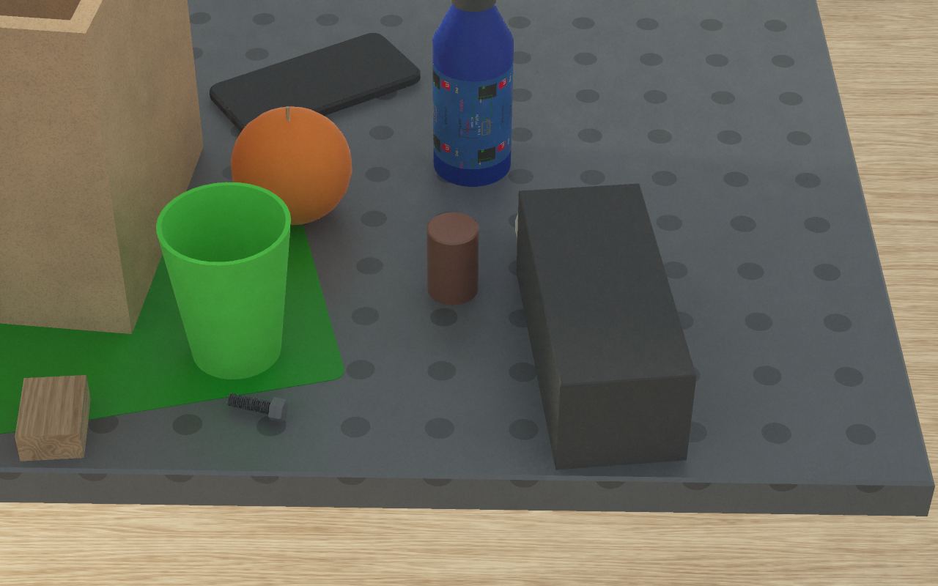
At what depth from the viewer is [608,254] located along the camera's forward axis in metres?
1.09

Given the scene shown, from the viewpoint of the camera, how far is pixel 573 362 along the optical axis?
3.350 feet

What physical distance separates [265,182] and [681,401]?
1.050ft

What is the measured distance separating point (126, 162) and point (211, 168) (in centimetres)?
17.7

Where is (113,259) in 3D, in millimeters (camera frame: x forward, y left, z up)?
(1099, 214, 20)

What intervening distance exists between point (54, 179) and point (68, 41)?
0.10 meters

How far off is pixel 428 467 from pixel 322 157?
9.33 inches

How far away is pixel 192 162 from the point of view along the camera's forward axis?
4.135 ft

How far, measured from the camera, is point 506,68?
3.959ft

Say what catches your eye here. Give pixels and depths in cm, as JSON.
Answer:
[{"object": "cylinder", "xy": [452, 258], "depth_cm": 113.5}, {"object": "box", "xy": [603, 328], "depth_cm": 104.3}]

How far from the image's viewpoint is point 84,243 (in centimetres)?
109.4

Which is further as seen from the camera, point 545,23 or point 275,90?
point 545,23

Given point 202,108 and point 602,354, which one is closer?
point 602,354

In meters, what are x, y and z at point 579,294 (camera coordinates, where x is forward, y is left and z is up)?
(1.065, -0.064, -0.001)

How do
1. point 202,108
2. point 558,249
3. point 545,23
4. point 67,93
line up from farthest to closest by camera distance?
point 545,23 > point 202,108 > point 558,249 > point 67,93

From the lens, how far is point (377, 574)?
85.07 inches

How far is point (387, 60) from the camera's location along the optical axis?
1.36 metres

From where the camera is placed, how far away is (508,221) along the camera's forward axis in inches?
48.30
